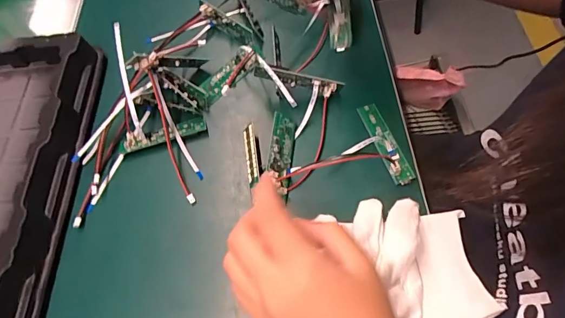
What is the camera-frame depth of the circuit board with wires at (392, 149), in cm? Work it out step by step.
Opposite edges: (363, 106), (408, 184)
Actual size parallel to the image plane: about 7.8 cm
Size in pixels = sqrt((408 - 363)^2 + (184 - 106)^2) = 90 px
Focal length: about 390 px
Distance from the camera = focal length * actual size / size in pixels = 390 * 7.8 / 90 = 33.8 cm
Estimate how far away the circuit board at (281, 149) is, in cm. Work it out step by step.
Opposite edges: (288, 118), (281, 185)
Actual size parallel to the image plane: about 5.9 cm
Size in pixels = sqrt((288 - 281)^2 + (185 - 118)^2) = 67 px
Distance from the camera = focal length * actual size / size in pixels = 390 * 5.9 / 67 = 34.3 cm
